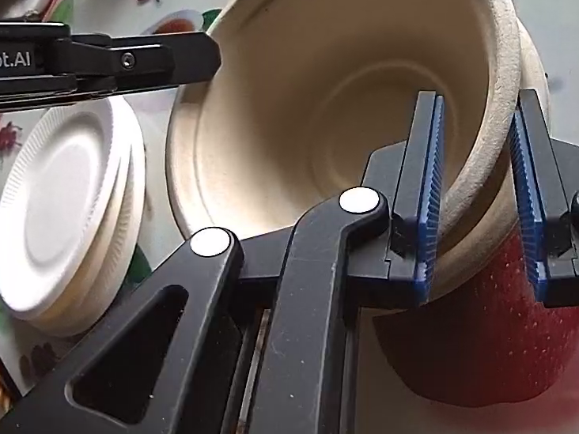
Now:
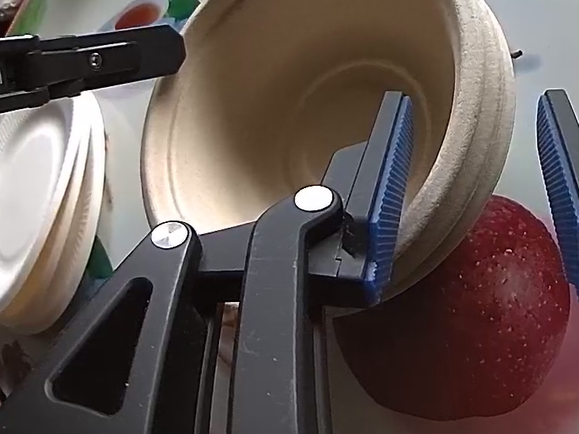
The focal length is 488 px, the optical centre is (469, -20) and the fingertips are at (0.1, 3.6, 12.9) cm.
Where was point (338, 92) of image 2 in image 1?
[362, 93]
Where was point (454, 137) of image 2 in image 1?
[487, 138]
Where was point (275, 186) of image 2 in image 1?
[301, 187]
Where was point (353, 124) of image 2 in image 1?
[374, 124]
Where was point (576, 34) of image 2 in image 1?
out of view
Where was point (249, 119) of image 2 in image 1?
[275, 120]
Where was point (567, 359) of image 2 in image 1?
out of view
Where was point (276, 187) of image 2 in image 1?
[302, 187]
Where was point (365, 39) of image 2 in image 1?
[392, 42]
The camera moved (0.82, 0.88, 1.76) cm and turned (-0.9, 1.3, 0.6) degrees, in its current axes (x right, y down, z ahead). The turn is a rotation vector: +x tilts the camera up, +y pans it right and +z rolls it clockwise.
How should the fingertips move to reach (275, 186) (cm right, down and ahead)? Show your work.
Same point in image 1: (301, 187)
Lens distortion: too large to triangulate
Depth by eye ≈ 15.3 cm
Right of the camera ≈ -6.9 cm
Down from the camera ≈ 7.4 cm
From the fingertips = (right, down, depth) − fingertips = (-6.9, 7.4, 15.3) − (0.1, 3.6, 12.9) = (-7.0, 3.8, 2.4) cm
Is that point where the fingertips would close? no
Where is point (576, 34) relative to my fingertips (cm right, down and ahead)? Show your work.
Same point in image 1: out of view, so can't triangulate
Depth by eye ≈ 19.2 cm
Right of the camera = (x − centre x) × depth / focal length = (576 − 469) × 19.2 / 488 = 4.2 cm
Down from the camera = (y − centre y) × depth / focal length = (34 − (-20)) × 19.2 / 488 = 2.1 cm
From the fingertips = (right, down, depth) − fingertips = (4.2, 2.1, 19.2) − (0.1, 3.6, 12.9) = (4.1, -1.5, 6.3) cm
Is that point where the fingertips would close? no
